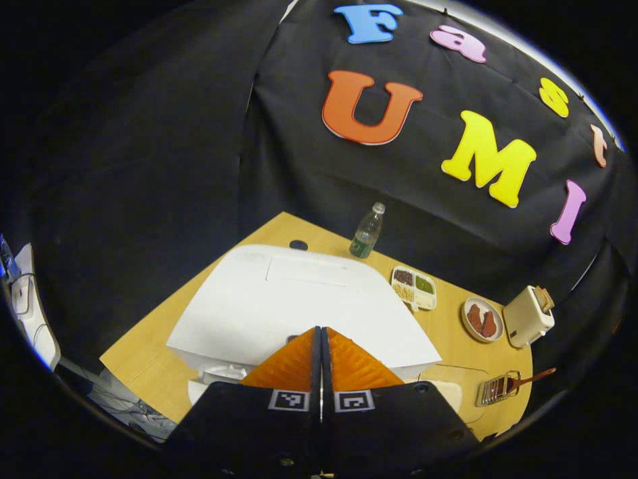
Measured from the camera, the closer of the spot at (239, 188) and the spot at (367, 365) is the spot at (367, 365).
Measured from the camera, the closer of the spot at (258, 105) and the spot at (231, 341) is the spot at (231, 341).
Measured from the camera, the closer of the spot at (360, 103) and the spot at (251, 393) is the spot at (251, 393).
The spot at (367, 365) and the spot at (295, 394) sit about 47 mm from each other.
